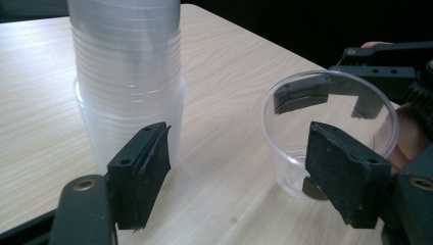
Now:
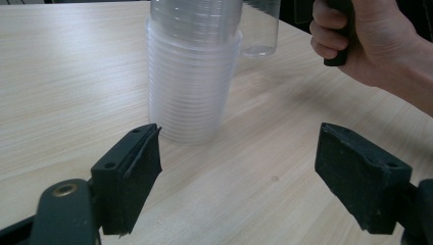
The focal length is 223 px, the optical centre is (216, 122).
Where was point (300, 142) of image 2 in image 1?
[258, 172]
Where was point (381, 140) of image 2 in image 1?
hidden
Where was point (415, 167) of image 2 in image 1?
hidden
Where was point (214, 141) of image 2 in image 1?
[171, 185]
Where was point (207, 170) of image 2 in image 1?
[164, 223]
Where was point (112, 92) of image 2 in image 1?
[56, 140]
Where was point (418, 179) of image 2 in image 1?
hidden
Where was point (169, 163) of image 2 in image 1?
hidden
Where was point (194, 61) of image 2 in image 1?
[133, 128]
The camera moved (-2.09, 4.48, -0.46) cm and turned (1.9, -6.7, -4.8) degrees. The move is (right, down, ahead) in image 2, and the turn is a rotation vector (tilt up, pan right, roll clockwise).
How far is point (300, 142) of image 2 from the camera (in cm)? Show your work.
Same point in image 1: (258, 172)
Lens distortion: small
Corrected for the turn = (258, 172) rotated by (-1.9, 6.7, 4.8) degrees = (281, 186)
Parallax in y = 186 − 142 = 44 px
Pixels from centre = 186 − 122 = 64 px
Depth = (focal length × move down − pixels from centre × move ahead) ÷ parallax = (223 × 4.48 − 64 × (-0.46)) ÷ 44 = (999.04 − (-29.44)) ÷ 44 = 1028.48 ÷ 44 = 23.4 cm
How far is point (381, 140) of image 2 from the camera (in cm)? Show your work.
Same point in image 1: hidden, so can't triangulate
Depth by eye ≈ 26.0 cm
